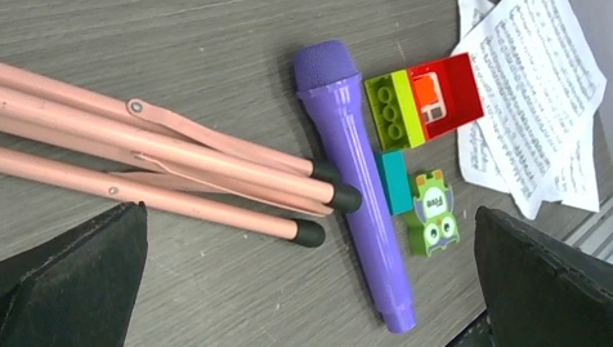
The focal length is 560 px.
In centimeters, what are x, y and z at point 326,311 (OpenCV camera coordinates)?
(1.6, 10.4, 42.7)

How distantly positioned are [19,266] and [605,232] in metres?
0.775

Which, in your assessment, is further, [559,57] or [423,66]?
[559,57]

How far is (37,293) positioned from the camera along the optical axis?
9.2 cm

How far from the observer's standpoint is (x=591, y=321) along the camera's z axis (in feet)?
0.277

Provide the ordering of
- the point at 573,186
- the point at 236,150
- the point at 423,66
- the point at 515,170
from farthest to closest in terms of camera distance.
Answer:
the point at 573,186 > the point at 515,170 > the point at 423,66 > the point at 236,150

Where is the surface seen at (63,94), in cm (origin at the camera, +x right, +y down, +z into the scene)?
(-12.9, -4.2, 29.7)

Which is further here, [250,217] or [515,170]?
[515,170]

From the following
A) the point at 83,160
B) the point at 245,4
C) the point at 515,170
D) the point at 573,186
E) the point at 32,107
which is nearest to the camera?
the point at 32,107

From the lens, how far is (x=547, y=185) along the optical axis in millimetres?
646

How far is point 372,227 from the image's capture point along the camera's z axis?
422mm

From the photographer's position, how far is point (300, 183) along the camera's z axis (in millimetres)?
358

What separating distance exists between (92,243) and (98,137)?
7.21 inches

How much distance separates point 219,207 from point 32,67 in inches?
5.31

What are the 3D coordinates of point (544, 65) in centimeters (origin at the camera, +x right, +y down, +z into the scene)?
(29.3, -13.3, 67.1)

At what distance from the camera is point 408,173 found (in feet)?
1.637

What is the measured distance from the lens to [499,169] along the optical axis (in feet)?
1.923

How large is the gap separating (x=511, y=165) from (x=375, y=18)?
236 millimetres

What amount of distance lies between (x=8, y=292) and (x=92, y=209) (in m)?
0.252

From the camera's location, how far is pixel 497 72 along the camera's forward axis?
1.982 ft

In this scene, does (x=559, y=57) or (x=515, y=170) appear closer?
(x=515, y=170)

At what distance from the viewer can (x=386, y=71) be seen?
493 mm

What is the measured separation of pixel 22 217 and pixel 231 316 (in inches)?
5.72
